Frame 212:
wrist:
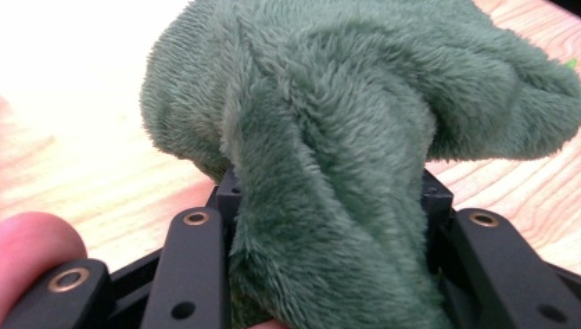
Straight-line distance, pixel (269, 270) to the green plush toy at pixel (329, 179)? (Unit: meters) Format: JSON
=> {"value_m": 0.025}
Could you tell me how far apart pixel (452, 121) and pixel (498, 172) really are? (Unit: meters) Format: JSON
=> {"value_m": 0.130}
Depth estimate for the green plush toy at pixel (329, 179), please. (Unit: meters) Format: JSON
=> {"value_m": 0.068}
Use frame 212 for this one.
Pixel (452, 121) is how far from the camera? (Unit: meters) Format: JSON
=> {"value_m": 0.076}
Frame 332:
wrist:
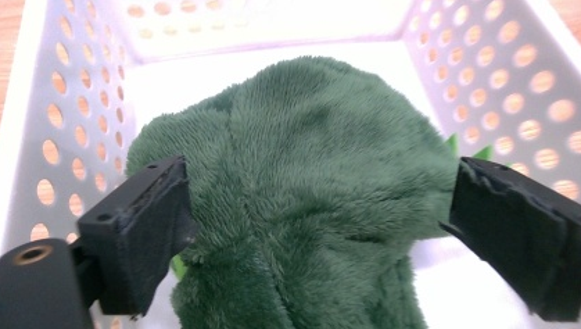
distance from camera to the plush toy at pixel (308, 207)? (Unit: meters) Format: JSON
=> {"value_m": 0.102}
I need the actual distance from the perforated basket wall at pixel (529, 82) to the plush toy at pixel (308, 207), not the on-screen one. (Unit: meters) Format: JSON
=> {"value_m": 0.122}
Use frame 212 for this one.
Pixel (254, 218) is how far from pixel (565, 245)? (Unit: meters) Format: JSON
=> {"value_m": 0.169}
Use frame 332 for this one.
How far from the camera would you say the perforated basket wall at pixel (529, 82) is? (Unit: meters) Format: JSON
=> {"value_m": 0.138}
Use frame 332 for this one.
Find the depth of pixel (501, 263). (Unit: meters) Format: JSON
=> {"value_m": 0.076}
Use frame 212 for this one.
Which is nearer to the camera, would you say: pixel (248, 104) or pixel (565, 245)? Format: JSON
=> {"value": "pixel (248, 104)"}
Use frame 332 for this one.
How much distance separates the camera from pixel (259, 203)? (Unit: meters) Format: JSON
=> {"value_m": 0.101}
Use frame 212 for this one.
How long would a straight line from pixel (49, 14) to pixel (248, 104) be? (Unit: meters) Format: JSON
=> {"value_m": 0.300}
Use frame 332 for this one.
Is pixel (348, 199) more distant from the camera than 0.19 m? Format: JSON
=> {"value": false}
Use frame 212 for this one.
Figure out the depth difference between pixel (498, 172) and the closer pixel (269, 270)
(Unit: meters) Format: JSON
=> {"value_m": 0.107}
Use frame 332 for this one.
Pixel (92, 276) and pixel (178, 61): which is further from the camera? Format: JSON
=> {"value": "pixel (178, 61)"}
